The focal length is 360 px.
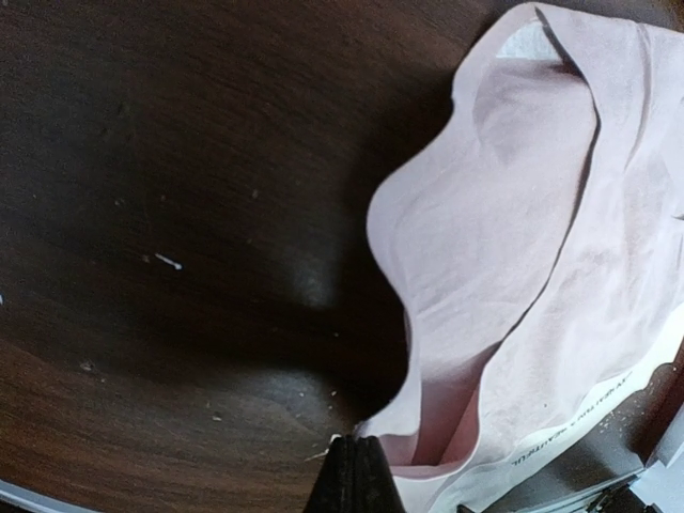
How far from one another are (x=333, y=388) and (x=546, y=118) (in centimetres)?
11.7

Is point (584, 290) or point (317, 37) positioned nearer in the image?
point (317, 37)

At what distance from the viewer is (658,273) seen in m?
0.163

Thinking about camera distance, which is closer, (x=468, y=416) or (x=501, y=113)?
(x=501, y=113)

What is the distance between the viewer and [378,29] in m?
0.080

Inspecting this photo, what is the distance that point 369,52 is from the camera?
0.082 metres

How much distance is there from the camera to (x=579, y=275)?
13.8cm

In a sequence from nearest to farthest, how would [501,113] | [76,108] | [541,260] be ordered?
[76,108]
[501,113]
[541,260]

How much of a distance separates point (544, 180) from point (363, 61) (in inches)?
2.99

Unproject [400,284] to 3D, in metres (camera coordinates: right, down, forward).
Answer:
(0.014, 0.005, 0.107)

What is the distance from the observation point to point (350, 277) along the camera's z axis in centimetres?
10.5

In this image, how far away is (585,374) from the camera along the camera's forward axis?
6.71 inches

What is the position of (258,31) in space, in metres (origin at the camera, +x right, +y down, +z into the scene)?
(-0.023, -0.057, 0.072)

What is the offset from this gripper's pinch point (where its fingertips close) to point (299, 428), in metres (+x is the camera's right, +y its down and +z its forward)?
(-0.020, 0.006, 0.028)

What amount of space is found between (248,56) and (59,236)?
6.7cm

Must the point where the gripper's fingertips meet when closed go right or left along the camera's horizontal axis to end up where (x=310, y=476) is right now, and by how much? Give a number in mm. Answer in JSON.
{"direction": "left", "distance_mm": 19}

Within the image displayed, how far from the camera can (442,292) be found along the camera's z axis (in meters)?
0.117

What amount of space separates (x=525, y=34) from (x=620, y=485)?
732 millimetres

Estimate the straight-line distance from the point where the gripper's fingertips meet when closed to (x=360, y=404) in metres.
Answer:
0.033

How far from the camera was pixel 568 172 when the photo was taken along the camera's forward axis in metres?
0.116

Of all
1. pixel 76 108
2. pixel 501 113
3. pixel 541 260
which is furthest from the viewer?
pixel 541 260

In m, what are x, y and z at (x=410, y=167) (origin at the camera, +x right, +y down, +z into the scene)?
(0.016, -0.028, 0.097)

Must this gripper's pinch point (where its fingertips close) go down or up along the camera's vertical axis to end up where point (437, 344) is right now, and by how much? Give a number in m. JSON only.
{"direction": "up", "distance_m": 0.024}

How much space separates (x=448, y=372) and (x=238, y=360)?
0.079 meters

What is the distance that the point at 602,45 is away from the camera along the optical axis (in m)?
0.094

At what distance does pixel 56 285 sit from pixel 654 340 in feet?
1.062
